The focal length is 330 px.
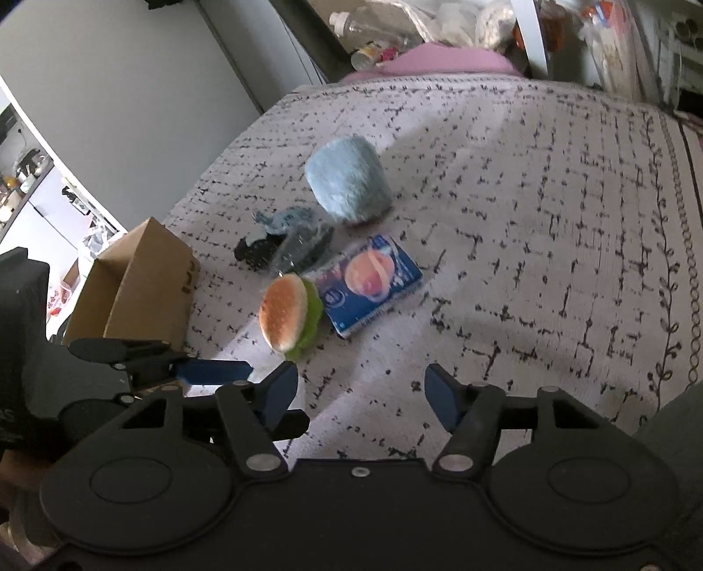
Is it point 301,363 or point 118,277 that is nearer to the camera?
point 301,363

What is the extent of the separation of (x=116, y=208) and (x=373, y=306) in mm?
1416

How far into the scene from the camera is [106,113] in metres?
0.89

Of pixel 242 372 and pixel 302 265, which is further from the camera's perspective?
pixel 302 265

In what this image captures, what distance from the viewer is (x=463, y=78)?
0.41m

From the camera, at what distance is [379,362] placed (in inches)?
8.82

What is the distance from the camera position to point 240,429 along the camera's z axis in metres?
0.07

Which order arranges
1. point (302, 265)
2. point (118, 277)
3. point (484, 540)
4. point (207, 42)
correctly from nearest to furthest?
point (484, 540) → point (302, 265) → point (118, 277) → point (207, 42)

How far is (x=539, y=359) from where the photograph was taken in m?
0.18

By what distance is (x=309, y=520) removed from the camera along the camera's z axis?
0.04 meters

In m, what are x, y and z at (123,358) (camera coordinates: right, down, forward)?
(-0.149, 0.043, 0.163)

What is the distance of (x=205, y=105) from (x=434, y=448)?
1662 mm

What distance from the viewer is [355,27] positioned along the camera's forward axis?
0.58 m

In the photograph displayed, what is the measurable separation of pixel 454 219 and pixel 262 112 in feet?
5.42

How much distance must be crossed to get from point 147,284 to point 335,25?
0.70m

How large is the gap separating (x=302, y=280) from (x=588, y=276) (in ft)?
0.70

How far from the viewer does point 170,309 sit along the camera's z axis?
0.32 m

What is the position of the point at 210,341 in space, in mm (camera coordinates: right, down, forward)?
(-154, 53, 310)

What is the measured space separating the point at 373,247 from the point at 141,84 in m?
1.47

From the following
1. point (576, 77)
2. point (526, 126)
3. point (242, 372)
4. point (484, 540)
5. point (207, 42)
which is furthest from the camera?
point (207, 42)

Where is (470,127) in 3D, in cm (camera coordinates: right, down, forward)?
(12.9, -19.1, 33.8)

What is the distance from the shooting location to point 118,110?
0.94 m
